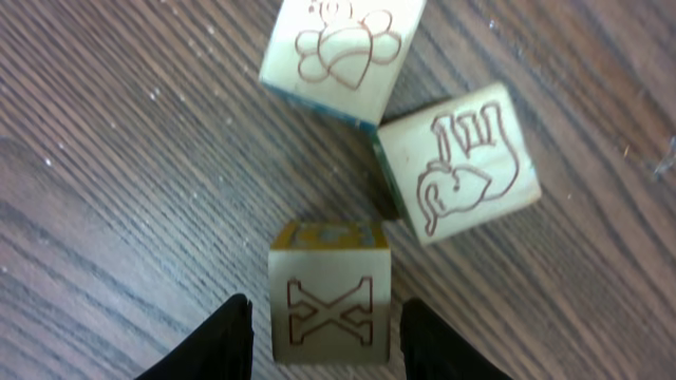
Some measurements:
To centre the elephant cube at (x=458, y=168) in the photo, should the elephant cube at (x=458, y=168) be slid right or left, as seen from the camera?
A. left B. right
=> A
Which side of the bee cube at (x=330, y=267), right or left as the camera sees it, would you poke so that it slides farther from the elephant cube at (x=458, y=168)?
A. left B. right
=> B
